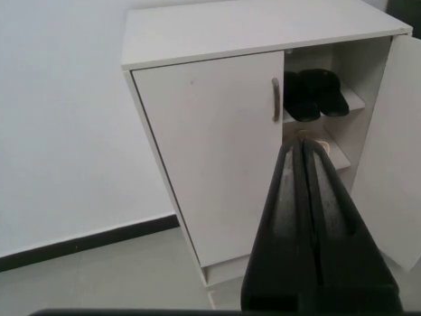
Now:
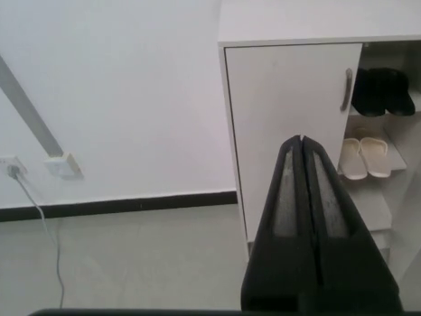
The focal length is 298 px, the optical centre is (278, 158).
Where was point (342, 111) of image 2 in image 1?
[275, 121]
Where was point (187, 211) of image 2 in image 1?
[132, 243]
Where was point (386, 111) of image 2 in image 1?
[321, 113]
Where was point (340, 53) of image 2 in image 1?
[261, 63]
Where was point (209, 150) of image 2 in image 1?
[145, 175]
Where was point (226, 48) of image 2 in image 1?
[132, 71]
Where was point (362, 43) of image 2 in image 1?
[284, 51]
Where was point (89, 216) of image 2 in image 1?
[13, 269]
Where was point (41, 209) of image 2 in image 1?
out of view
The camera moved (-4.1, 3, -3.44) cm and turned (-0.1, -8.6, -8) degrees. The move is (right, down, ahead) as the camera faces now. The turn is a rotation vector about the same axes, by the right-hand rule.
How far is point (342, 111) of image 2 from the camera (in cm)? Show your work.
Match in image 1: (275, 121)
Lens distortion: small
Without the rotation = (275, 121) rotated by (0.1, 8.6, 8) degrees = (325, 123)
Shift in x = 325 - 342 = -17 px
Pixels from centre = 325 - 278 = 47 px
Depth = (focal length * move right - pixels from centre * move ahead) / shift = (298 * (-4.1) - 47 * (-3.44)) / (-17) = (-1221.8 - (-161.68)) / (-17) = -1060.12 / (-17) = 62.4 cm
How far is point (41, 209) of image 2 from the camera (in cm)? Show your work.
Match in image 1: out of view, so can't triangulate
Depth by eye ~ 107.8 cm
